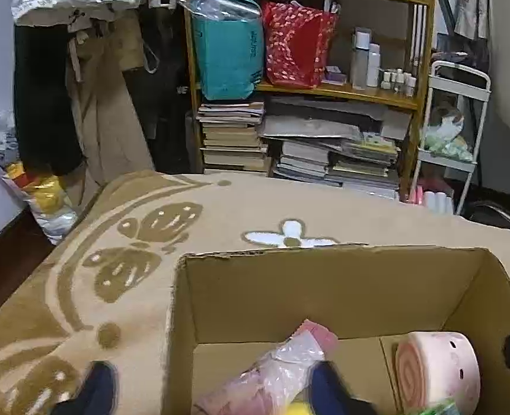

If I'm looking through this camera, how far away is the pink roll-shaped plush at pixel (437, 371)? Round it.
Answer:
22 centimeters
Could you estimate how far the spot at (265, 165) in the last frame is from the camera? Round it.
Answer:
118 centimeters
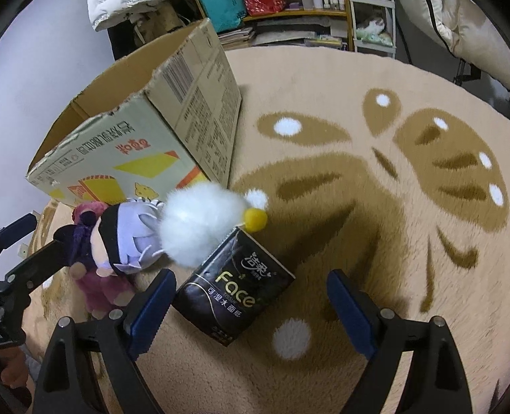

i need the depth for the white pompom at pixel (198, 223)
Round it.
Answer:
12 centimeters
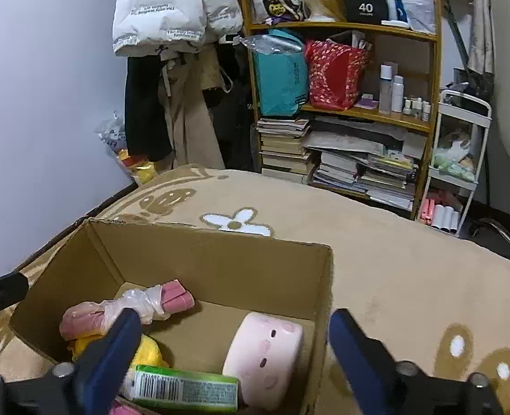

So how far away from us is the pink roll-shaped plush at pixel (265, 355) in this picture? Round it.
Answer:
19 centimeters
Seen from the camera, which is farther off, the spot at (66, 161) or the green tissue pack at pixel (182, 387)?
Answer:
The spot at (66, 161)
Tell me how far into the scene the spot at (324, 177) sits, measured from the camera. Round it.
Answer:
110 centimeters
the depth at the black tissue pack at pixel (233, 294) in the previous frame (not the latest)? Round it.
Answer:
11 centimeters
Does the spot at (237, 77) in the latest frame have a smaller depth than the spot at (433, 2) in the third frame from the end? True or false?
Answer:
False
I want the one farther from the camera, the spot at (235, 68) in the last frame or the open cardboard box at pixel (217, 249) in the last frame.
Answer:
The spot at (235, 68) in the last frame
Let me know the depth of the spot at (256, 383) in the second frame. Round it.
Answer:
10 centimeters
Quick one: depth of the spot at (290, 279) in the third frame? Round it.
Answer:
23 centimeters
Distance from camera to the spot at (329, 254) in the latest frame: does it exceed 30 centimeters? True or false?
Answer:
False
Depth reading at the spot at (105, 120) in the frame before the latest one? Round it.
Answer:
8 centimeters
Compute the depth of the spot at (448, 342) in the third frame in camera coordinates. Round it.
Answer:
23 centimeters
